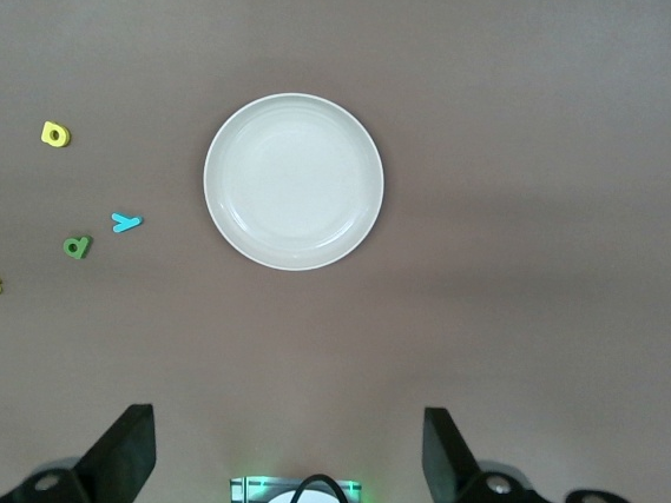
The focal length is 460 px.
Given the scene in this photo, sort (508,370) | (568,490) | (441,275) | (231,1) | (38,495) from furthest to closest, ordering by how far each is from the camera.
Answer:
(568,490), (508,370), (441,275), (231,1), (38,495)

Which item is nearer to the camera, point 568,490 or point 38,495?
point 38,495

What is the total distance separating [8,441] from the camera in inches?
25.33

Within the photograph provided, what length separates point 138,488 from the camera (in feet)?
0.45

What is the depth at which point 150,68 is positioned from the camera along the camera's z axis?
47.9cm

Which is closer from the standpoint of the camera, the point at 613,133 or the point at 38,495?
the point at 38,495

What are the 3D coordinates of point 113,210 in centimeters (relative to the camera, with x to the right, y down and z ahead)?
(-26.2, -4.9, 53.1)

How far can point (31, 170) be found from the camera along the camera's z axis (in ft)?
1.68

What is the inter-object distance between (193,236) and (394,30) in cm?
32.1

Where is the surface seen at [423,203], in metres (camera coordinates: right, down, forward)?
(0.103, -0.056, 0.536)

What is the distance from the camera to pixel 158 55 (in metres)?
0.47

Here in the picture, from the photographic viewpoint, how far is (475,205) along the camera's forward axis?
1.767 ft

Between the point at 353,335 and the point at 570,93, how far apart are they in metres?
0.38

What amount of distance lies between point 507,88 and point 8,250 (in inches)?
24.20

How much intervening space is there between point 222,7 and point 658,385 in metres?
0.73

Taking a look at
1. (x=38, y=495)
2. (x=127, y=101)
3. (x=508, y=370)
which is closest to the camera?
(x=38, y=495)

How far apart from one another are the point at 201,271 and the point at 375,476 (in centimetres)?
40.3

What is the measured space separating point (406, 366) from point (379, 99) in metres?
0.34

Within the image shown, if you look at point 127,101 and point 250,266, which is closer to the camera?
point 127,101

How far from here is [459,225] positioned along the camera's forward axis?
546mm

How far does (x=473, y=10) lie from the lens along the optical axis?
0.47m

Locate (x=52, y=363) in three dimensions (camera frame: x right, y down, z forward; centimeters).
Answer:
(-38.3, 15.2, 60.2)

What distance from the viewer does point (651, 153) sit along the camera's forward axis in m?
0.52
